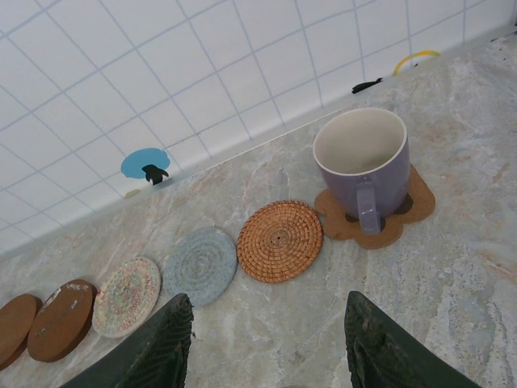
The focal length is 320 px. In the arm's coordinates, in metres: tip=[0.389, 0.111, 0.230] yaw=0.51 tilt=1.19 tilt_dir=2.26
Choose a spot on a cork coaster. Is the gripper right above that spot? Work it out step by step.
Cork coaster: pixel (412, 206)
Where the gripper would land: below the image
Error right in the image ≈ 0.072 m
Error up in the image ≈ 0.168 m
Image right, in the arm's axes = (cos(yaw), sin(yaw)) = (cos(0.51), sin(0.51)) = (0.873, 0.488)
Image up, in the arm's axes = (-sin(yaw), cos(yaw)) = (-0.488, 0.873)
Move = error right · image right + error up · image up = 0.072 · (0.873, 0.488) + 0.168 · (-0.488, 0.873) = (-0.019, 0.182) m
Goal = tip + move = (0.389, 0.111) + (-0.019, 0.182) = (0.370, 0.293) m
Distance to move = √((-0.019)² + 0.182²) = 0.183 m
Lined up (within 0.02 m)? 0.183 ≥ 0.02, so no
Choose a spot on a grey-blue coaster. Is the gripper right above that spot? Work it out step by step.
Grey-blue coaster: pixel (200, 265)
Where the gripper would land: below the image
Error right in the image ≈ -0.181 m
Error up in the image ≈ 0.151 m
Image right, in the arm's axes = (cos(yaw), sin(yaw)) = (cos(0.51), sin(0.51)) = (0.873, 0.488)
Image up, in the arm's axes = (-sin(yaw), cos(yaw)) = (-0.488, 0.873)
Move = error right · image right + error up · image up = -0.181 · (0.873, 0.488) + 0.151 · (-0.488, 0.873) = (-0.232, 0.043) m
Goal = tip + move = (0.389, 0.111) + (-0.232, 0.043) = (0.157, 0.154) m
Distance to move = √((-0.232)² + 0.043²) = 0.236 m
Lined up (within 0.02 m)? 0.236 ≥ 0.02, so no
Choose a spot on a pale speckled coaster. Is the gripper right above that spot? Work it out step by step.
Pale speckled coaster: pixel (126, 296)
Where the gripper would land: below the image
Error right in the image ≈ -0.293 m
Error up in the image ≈ 0.127 m
Image right, in the arm's axes = (cos(yaw), sin(yaw)) = (cos(0.51), sin(0.51)) = (0.873, 0.488)
Image up, in the arm's axes = (-sin(yaw), cos(yaw)) = (-0.488, 0.873)
Move = error right · image right + error up · image up = -0.293 · (0.873, 0.488) + 0.127 · (-0.488, 0.873) = (-0.318, -0.032) m
Goal = tip + move = (0.389, 0.111) + (-0.318, -0.032) = (0.071, 0.079) m
Distance to move = √((-0.318)² + (-0.032)²) = 0.320 m
Lined up (within 0.02 m)? 0.320 ≥ 0.02, so no
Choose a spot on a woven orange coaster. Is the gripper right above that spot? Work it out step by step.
Woven orange coaster: pixel (279, 241)
Where the gripper would land: below the image
Error right in the image ≈ -0.077 m
Error up in the image ≈ 0.162 m
Image right, in the arm's axes = (cos(yaw), sin(yaw)) = (cos(0.51), sin(0.51)) = (0.873, 0.488)
Image up, in the arm's axes = (-sin(yaw), cos(yaw)) = (-0.488, 0.873)
Move = error right · image right + error up · image up = -0.077 · (0.873, 0.488) + 0.162 · (-0.488, 0.873) = (-0.146, 0.104) m
Goal = tip + move = (0.389, 0.111) + (-0.146, 0.104) = (0.243, 0.215) m
Distance to move = √((-0.146)² + 0.104²) = 0.179 m
Lined up (within 0.02 m)? 0.179 ≥ 0.02, so no
